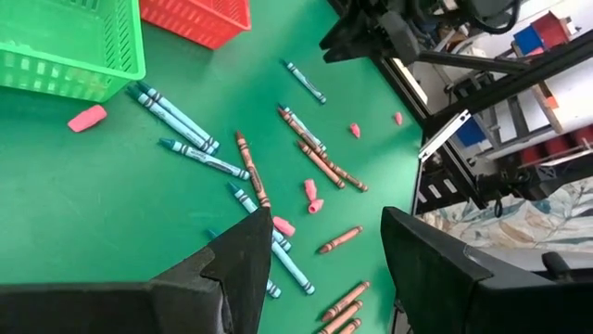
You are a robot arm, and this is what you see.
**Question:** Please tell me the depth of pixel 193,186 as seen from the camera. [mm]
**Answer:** Roughly 272 millimetres.

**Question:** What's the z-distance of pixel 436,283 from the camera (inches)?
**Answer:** Roughly 2.8 inches.

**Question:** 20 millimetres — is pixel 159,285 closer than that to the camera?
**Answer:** no

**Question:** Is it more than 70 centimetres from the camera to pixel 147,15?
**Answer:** no

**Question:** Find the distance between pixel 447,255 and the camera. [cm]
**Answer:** Maybe 6.8 centimetres.

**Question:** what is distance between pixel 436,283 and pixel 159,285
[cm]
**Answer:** It comes to 6.1 centimetres.

